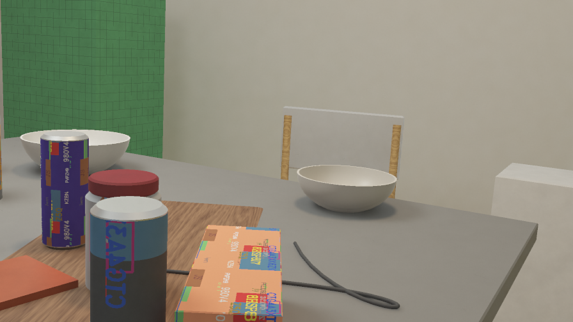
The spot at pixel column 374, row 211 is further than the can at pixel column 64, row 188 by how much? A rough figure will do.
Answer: 275 mm
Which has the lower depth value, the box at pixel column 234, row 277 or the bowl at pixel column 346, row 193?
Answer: The box
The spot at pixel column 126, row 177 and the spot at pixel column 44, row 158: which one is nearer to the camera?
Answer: The spot at pixel column 126, row 177
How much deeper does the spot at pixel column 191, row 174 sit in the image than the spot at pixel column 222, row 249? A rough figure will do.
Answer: 640 mm
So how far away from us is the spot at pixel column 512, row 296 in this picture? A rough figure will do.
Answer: 1735 mm
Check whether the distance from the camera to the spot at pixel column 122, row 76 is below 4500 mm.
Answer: Yep
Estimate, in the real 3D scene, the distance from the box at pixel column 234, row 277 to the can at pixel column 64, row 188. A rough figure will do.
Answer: 322 mm
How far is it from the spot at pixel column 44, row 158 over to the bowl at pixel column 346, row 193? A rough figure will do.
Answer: 423 mm
